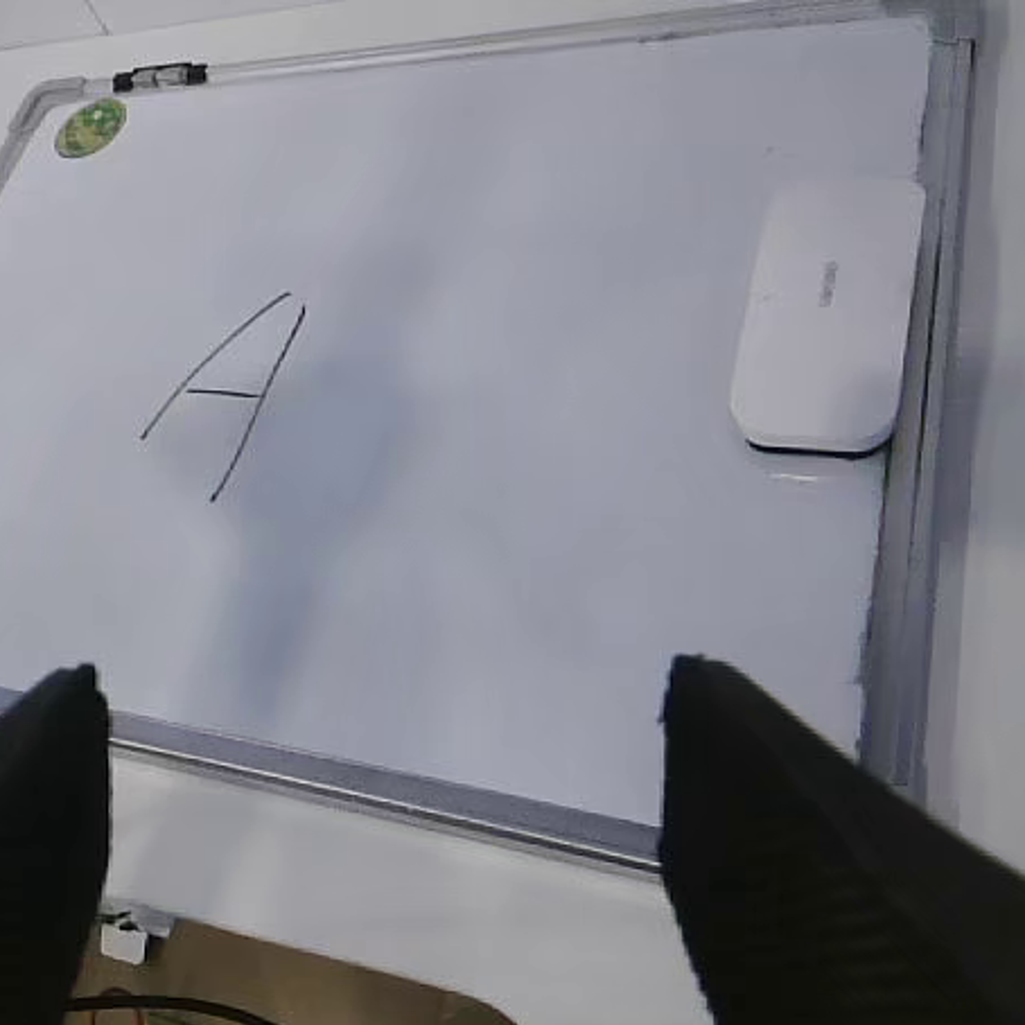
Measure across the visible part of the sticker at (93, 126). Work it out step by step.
Actual span ≈ 5.6 cm
Endpoints: (58, 153), (123, 104)
Apparent span = √((123 − 58)² + (153 − 104)²) = 81 px
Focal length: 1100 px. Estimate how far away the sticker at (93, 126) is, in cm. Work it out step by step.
Depth = focal length × actual span ÷ apparent span = 1100 × 5.6 ÷ 81 = 76.0 cm
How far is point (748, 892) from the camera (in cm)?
9.6
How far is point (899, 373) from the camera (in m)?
0.426
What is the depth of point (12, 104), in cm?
82.5
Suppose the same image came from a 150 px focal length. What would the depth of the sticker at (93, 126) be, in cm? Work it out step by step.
Depth = focal length × actual span ÷ apparent span = 150 × 5.6 ÷ 81 = 10.4 cm
